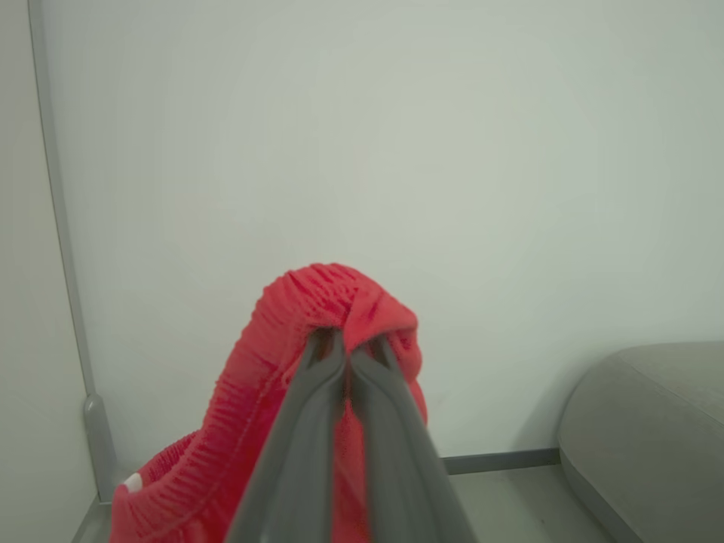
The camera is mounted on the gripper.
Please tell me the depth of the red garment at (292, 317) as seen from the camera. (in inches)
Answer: 4.0 inches.
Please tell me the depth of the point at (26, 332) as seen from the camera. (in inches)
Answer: 16.0 inches.
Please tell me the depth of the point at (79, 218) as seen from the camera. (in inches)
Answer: 19.2 inches.
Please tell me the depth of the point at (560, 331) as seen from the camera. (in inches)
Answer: 27.5 inches.
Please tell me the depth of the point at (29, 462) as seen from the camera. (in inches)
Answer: 16.1 inches.
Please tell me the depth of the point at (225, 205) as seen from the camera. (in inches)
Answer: 20.5 inches.
